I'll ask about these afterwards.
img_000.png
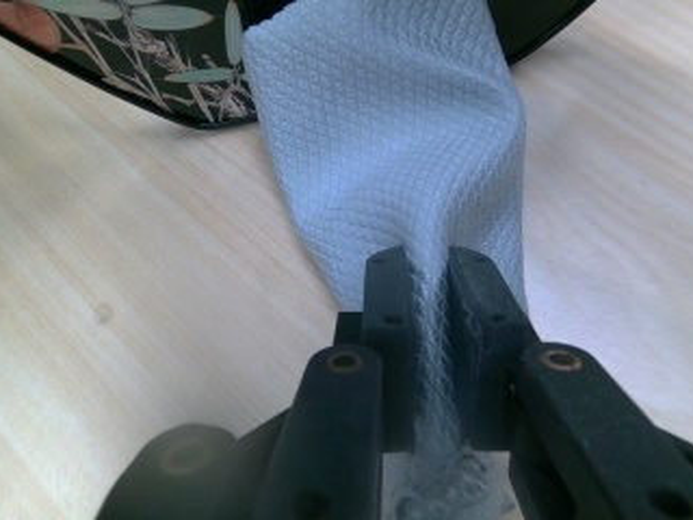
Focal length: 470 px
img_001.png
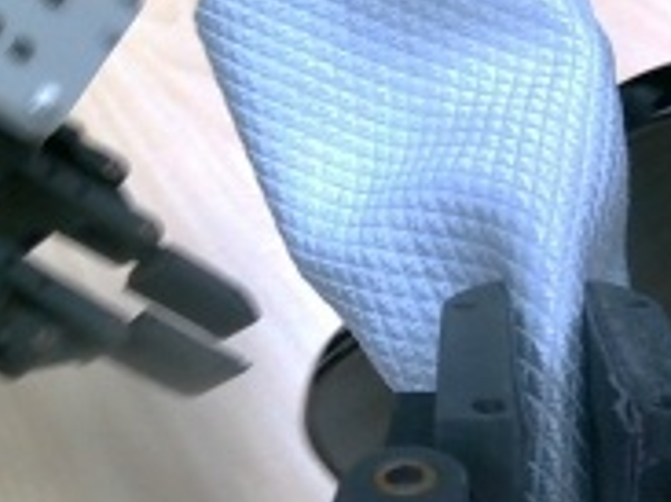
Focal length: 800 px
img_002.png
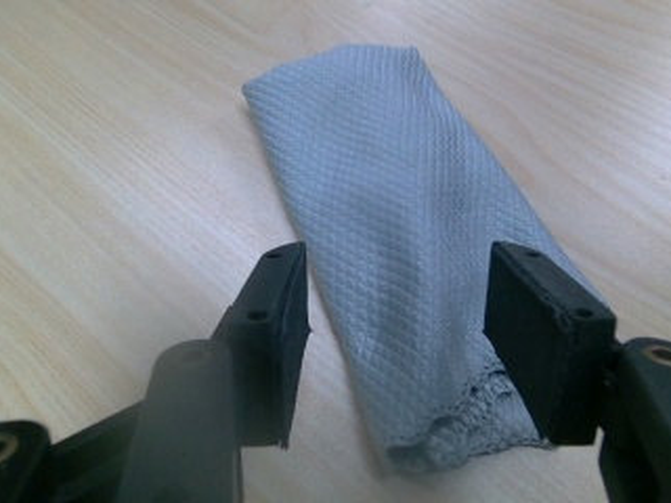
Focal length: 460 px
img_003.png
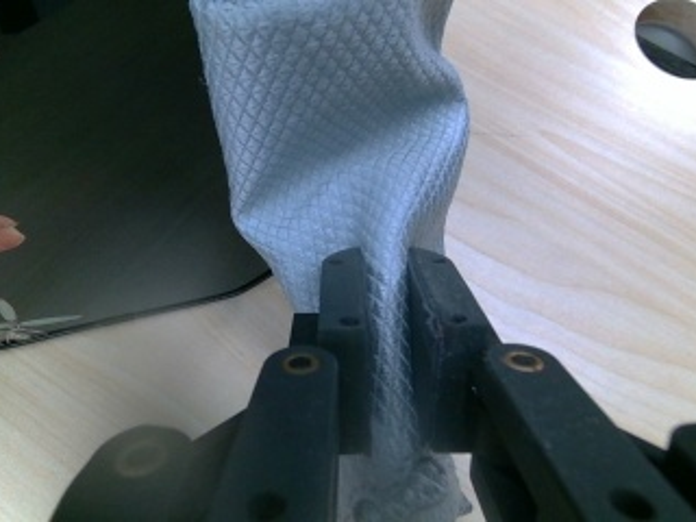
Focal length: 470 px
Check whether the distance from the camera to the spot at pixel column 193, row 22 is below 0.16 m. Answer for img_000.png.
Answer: Yes
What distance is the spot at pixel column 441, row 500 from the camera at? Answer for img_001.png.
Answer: 0.063 m
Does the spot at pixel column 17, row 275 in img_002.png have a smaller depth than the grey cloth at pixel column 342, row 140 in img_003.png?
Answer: No
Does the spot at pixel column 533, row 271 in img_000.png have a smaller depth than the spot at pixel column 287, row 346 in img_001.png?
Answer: Yes
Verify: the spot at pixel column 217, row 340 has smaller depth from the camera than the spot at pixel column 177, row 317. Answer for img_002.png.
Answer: Yes
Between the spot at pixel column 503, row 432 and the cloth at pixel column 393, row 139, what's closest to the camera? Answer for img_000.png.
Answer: The spot at pixel column 503, row 432
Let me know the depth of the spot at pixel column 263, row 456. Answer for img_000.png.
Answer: 0.064 m
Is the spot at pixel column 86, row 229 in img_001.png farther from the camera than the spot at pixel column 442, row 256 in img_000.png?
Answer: Yes
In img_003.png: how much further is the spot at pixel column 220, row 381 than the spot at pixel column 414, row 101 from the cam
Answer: 0.088 m
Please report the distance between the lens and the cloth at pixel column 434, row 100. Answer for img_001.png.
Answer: 0.117 m
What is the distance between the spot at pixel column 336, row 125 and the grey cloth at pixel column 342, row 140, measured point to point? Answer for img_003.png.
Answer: 0.005 m
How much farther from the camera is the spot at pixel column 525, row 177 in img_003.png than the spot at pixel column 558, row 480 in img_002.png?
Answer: 0.105 m
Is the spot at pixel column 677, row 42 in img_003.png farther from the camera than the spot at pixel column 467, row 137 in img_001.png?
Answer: Yes
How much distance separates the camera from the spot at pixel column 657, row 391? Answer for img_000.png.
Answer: 0.112 m
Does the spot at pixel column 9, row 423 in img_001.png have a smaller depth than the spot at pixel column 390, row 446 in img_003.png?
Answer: No
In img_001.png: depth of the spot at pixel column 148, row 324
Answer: 0.253 m
